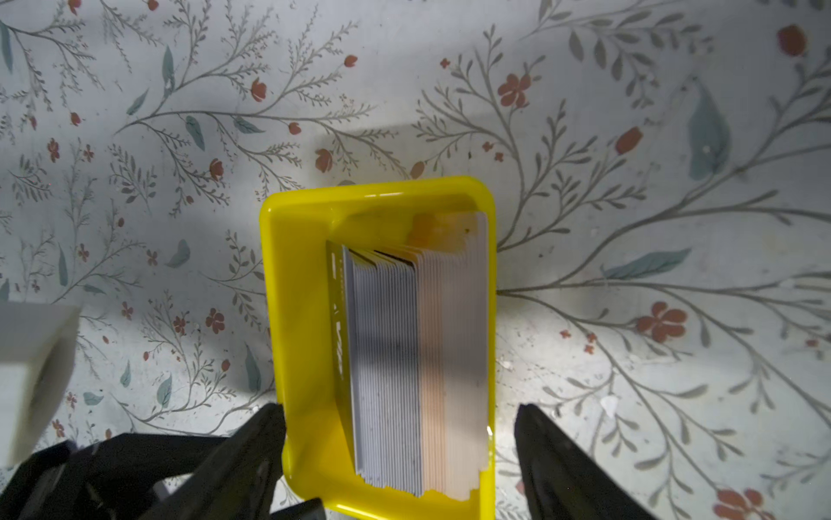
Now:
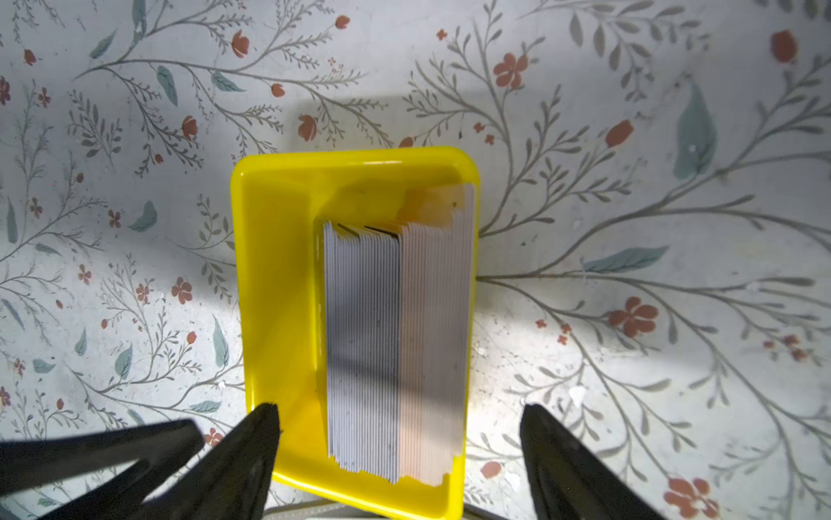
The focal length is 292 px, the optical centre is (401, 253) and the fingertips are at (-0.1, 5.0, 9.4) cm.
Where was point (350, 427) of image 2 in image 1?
[374, 443]
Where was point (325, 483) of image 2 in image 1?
[352, 501]
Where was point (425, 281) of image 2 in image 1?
[443, 302]
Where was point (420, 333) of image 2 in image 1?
[439, 353]
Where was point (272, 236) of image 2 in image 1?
[296, 266]
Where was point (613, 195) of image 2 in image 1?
[628, 201]
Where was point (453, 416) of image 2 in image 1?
[477, 431]
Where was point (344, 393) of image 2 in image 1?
[367, 412]
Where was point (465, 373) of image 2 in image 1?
[489, 388]
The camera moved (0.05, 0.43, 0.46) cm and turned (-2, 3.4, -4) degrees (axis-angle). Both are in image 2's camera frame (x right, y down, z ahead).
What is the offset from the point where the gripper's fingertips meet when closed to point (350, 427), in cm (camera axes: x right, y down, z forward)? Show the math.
Same point in image 1: (374, 443)
Lens distortion: small
Without the rotation = (374, 443) rotated by (2, -3.4, 4) degrees = (344, 427)
Disparity in x = 344 - 350 = -6 px, too small to triangulate
Depth by eye ≈ 11.1 cm
Right of the camera ≈ -1.9 cm
Down from the camera ≈ 6.2 cm
Offset = (right, down, depth) - fingertips = (-1.9, 6.2, 11.1) - (-0.1, 5.0, 9.4) = (-1.8, 1.2, 1.7) cm
Between the fingers? maybe
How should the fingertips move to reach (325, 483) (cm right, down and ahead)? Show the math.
Same point in image 1: (352, 501)
Lens distortion: small
Without the rotation = (352, 501) rotated by (2, -3.4, 4) degrees = (319, 483)
Disparity in x = 319 - 325 = -6 px, too small to triangulate
Depth by eye ≈ 12.4 cm
Right of the camera ≈ -3.2 cm
Down from the camera ≈ 9.2 cm
Offset = (right, down, depth) - fingertips = (-3.2, 9.2, 12.4) - (-0.1, 5.0, 9.4) = (-3.1, 4.2, 3.0) cm
Between the fingers? no
